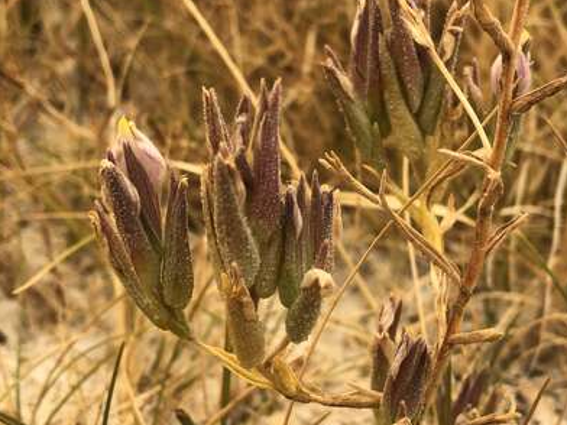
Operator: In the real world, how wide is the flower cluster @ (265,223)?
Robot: 1.6 centimeters wide.
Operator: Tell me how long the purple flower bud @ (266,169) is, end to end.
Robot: I'd say 1.9 centimeters.
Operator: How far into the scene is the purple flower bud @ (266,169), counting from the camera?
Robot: About 18.6 centimeters from the camera.
